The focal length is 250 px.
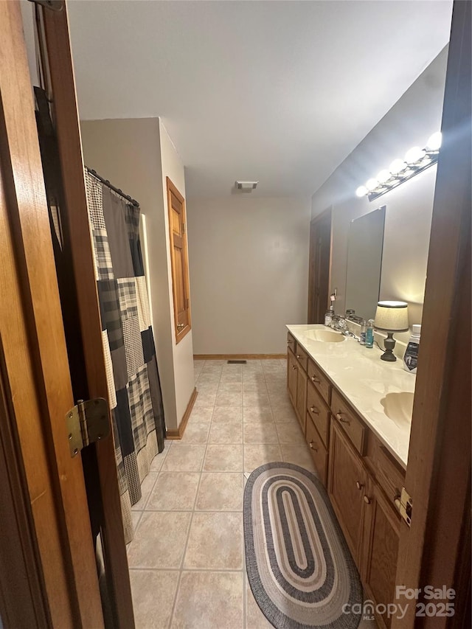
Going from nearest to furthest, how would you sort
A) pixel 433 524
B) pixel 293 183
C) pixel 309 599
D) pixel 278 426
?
pixel 433 524, pixel 309 599, pixel 278 426, pixel 293 183

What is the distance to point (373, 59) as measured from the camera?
1.33 meters

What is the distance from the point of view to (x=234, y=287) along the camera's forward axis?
4.05 m

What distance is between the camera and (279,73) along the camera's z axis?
1.42 metres

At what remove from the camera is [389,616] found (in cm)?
90

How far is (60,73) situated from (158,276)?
5.25ft

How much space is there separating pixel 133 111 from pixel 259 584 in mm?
2847

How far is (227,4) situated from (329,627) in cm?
265

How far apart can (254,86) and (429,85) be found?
97 cm

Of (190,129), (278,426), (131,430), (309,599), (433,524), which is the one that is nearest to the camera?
(433,524)

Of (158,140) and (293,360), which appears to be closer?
(158,140)

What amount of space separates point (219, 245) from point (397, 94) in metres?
2.70

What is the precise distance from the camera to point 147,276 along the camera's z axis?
201 cm

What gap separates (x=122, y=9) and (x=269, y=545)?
263 cm

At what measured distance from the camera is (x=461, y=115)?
367mm

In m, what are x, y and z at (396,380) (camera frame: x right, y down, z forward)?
(0.87, 0.36, 1.37)

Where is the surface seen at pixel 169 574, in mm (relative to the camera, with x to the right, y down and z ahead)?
(-326, 1269, 1229)

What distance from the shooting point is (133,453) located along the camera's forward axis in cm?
157

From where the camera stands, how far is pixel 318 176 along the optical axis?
302 centimetres

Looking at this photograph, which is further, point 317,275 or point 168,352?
point 317,275

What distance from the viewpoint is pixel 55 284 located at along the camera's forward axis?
18.4 inches

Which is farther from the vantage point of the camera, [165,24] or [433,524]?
[165,24]

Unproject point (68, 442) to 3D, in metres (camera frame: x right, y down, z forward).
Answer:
(-0.33, 0.25, 0.49)
